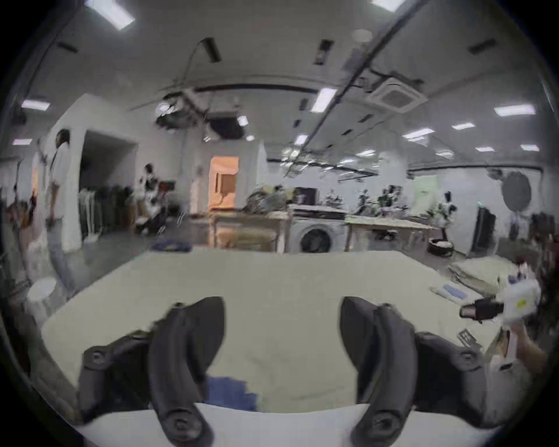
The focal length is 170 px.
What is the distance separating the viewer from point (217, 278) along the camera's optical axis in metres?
0.72

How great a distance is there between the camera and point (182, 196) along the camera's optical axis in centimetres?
546.2

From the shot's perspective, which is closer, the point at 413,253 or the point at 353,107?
the point at 413,253

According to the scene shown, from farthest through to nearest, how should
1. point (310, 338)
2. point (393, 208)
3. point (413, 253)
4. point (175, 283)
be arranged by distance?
point (393, 208), point (413, 253), point (175, 283), point (310, 338)

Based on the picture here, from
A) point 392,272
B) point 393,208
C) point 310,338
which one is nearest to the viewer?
point 310,338

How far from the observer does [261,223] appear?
175.5cm

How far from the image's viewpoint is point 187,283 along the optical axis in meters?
0.64

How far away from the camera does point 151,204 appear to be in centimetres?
297.7

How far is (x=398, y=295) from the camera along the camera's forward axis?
621 mm

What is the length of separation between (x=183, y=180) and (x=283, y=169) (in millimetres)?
4978

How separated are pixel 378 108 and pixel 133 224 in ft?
32.58

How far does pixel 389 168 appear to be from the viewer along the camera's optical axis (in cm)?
565.3

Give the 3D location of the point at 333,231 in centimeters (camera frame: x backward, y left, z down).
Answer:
(-172.1, -57.3, 7.7)

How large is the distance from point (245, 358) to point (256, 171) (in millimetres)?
6530

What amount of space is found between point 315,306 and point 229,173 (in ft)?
21.46

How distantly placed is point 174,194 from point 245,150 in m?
3.24

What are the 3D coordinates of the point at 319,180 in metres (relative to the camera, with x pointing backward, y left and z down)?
(-8.410, -2.098, -2.314)

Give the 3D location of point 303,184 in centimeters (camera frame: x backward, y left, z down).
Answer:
(-847.1, -124.2, -204.9)

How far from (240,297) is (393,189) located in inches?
193.37

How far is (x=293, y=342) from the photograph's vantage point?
0.41 meters

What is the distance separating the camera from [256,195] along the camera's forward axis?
6.097ft

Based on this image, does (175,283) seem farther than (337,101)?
No

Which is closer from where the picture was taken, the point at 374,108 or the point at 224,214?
the point at 224,214
